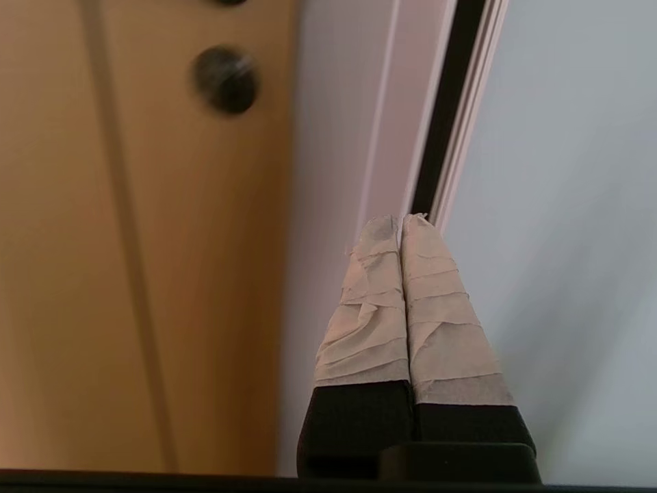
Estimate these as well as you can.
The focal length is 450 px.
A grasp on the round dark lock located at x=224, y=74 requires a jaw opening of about 60 mm.
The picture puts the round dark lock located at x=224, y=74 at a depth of 392 mm.
